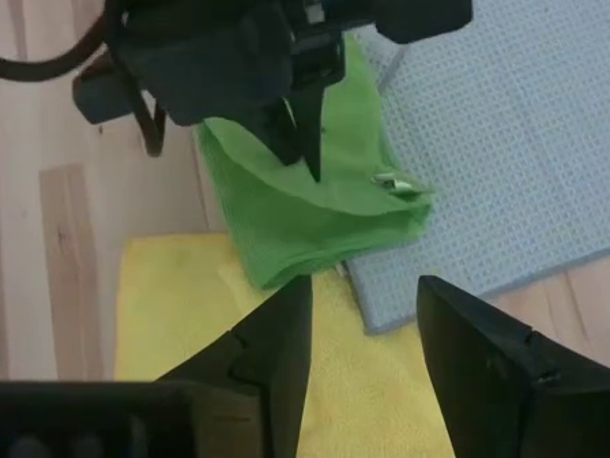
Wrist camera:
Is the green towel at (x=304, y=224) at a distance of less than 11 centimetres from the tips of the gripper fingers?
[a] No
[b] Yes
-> a
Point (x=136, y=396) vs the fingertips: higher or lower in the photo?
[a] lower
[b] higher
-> a
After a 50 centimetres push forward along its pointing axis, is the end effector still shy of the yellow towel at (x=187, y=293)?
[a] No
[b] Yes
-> a
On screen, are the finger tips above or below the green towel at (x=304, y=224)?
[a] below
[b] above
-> a
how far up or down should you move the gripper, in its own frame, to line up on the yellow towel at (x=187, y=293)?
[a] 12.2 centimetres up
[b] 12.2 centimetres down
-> b
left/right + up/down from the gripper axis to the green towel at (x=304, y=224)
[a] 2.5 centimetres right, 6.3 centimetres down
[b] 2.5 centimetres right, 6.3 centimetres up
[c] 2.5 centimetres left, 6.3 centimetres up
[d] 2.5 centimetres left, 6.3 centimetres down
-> d
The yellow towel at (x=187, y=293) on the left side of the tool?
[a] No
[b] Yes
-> b
